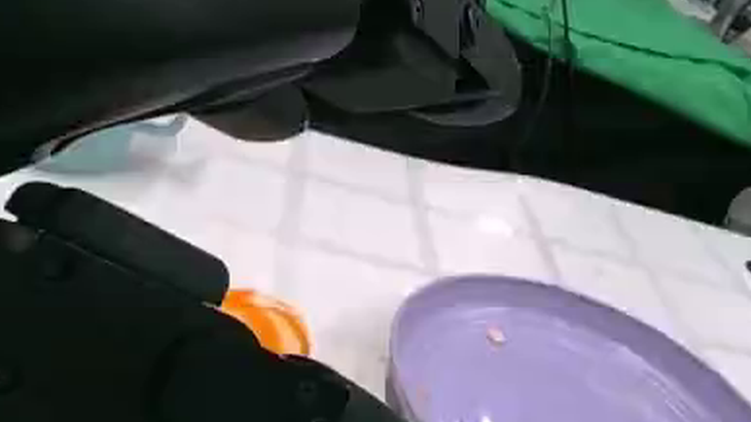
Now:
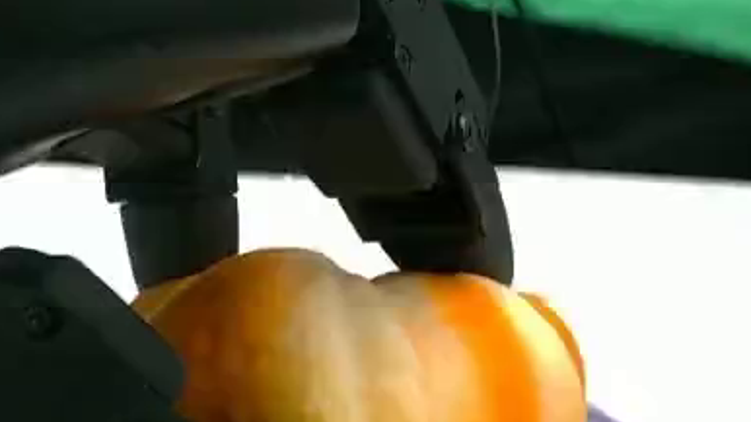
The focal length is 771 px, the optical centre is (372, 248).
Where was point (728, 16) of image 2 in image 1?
[716, 98]
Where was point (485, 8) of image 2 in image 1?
[544, 50]
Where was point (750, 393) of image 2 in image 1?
[740, 361]
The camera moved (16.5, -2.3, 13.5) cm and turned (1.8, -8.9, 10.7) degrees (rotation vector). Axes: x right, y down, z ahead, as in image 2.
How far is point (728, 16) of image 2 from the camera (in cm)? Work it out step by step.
In image 1: (716, 98)
Lens distortion: small
With the camera's turn undone = (716, 98) rotated by (-1.8, 8.9, -10.7) degrees = (832, 34)
Parallax in x = 832 - 728 = 104 px
Pixels from centre = 832 - 372 = 460 px
Depth = (focal length * move right - pixels from centre * move ahead) / parallax = (771 * 16.5 - 460 * 13.5) / 104 = (12721.5 - 6210) / 104 = 6511.5 / 104 = 62.6 cm
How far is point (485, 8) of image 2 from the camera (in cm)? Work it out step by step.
In image 1: (544, 50)
Lens distortion: small
With the camera's turn undone = (544, 50) rotated by (-1.8, 8.9, -10.7) degrees = (633, 27)
Parallax in x = 633 - 485 = 148 px
Pixels from centre = 633 - 372 = 261 px
Depth = (focal length * move right - pixels from centre * move ahead) / parallax = (771 * 16.5 - 261 * 13.5) / 148 = (12721.5 - 3523.5) / 148 = 9198 / 148 = 62.1 cm
